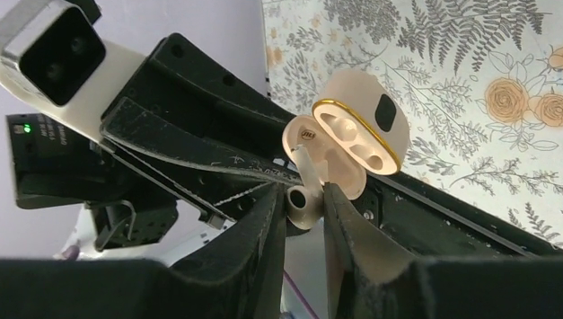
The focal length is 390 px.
Prompt: What's the z-distance of the surface at [326, 166] from the camera? Give it in inches. A rough figure will do. Write numbers in words.
Response: seven inches

Prompt: What's the z-distance of the surface at [485, 208] from the camera? Give it in inches. A rough figure will do. Write numbers in words.
Response: fifteen inches

Prompt: What's the z-distance of the surface at [474, 244] from the camera? Give it in inches. A rough figure will do. Write numbers in words.
Response: fifteen inches

Prompt: What's the z-distance of the surface at [353, 196] from the camera? Give it in inches. A rough figure will do. Write numbers in words.
Response: eight inches

Prompt: What's the z-distance of the surface at [149, 197] from the camera? Give it in inches. A rough figure will do. Write numbers in words.
Response: thirteen inches

Prompt: What's the z-distance of the surface at [435, 93] from the camera? Give it in inches. A rough figure will do. Write numbers in words.
Response: fifteen inches

Prompt: Compute the norm of the vector from the surface at [435, 93] to the surface at [326, 166]. Give it in inches. A rough figure will do. Write numbers in words.
Response: ten inches

Prompt: I'd like to know the distance between the surface at [353, 196] and the surface at [149, 197]. Give it in inches. A rough figure will do. Write numbers in words.
Response: eight inches

